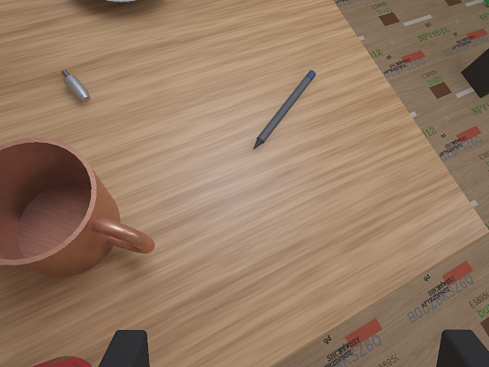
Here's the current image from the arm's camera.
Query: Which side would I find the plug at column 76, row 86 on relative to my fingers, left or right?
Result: Left
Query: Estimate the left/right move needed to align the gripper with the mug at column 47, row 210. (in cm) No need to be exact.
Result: Left by 17 cm
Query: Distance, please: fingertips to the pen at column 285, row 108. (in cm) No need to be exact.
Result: 29 cm
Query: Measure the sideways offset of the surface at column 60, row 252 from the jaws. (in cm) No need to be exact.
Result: Left by 12 cm
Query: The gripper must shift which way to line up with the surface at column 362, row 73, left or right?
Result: Right
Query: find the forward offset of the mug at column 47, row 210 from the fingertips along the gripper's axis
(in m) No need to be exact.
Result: 0.20 m
